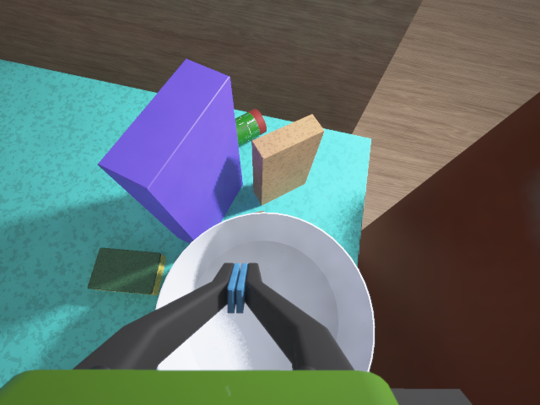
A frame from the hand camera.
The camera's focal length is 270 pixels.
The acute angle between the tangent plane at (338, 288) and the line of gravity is 5 degrees.
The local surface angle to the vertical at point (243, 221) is 1 degree.
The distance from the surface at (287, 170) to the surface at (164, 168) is 20 centimeters.
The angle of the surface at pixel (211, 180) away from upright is 0 degrees.
